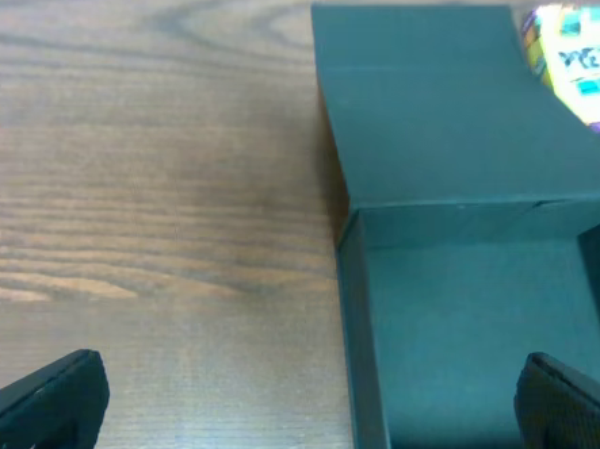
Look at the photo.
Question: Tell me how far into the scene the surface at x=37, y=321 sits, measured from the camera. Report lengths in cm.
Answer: Around 30.8 centimetres.

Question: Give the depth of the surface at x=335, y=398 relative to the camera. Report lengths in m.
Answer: Roughly 0.301 metres from the viewpoint.

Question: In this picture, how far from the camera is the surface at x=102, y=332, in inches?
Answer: The camera is 12.1 inches from the surface at x=102, y=332.

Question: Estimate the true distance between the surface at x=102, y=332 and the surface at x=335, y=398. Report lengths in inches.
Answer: About 6.6 inches apart.

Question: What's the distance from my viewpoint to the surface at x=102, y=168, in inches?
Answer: Maybe 13.8 inches.

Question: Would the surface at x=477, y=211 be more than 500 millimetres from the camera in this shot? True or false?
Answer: false

